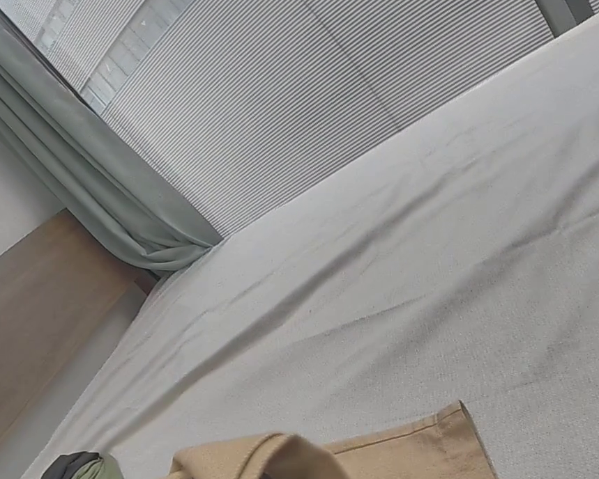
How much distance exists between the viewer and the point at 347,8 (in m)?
0.958

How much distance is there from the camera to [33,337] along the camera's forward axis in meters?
0.865

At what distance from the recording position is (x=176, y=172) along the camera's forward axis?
1261 mm

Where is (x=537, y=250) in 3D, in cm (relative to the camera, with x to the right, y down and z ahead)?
(23.1, 0.6, 32.6)

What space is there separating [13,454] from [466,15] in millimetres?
1727

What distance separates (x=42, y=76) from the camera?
1.000 meters

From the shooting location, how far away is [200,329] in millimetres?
694

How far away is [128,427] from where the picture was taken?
519 millimetres

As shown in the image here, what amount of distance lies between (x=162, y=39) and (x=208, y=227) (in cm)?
67.1

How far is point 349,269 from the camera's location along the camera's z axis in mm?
525

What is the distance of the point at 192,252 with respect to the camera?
1.268 meters

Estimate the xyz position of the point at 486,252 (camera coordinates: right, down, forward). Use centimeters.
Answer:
(19.9, 1.0, 37.2)

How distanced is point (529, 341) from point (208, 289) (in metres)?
0.758

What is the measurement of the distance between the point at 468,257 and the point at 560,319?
13.8 cm

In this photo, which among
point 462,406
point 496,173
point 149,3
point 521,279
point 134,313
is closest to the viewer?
point 462,406

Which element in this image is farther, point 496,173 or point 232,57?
point 232,57

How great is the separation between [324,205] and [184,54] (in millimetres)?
700

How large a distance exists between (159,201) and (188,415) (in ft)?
2.939

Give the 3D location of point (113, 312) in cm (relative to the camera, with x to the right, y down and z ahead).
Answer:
(-66.2, 25.4, 116.2)

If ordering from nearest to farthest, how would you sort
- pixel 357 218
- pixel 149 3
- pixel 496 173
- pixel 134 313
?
pixel 496 173 < pixel 357 218 < pixel 149 3 < pixel 134 313

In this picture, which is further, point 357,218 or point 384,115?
point 384,115

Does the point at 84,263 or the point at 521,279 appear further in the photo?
the point at 84,263

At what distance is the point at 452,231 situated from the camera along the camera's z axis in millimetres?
445
